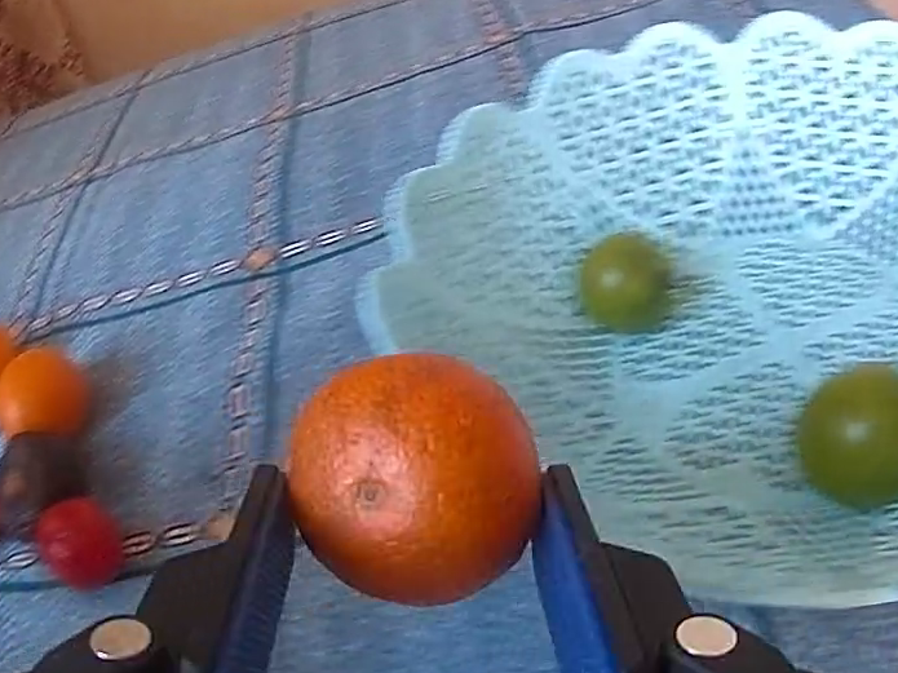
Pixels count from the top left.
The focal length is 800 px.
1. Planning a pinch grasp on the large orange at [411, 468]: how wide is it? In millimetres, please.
approx. 36mm
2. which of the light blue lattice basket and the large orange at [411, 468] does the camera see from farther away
the light blue lattice basket
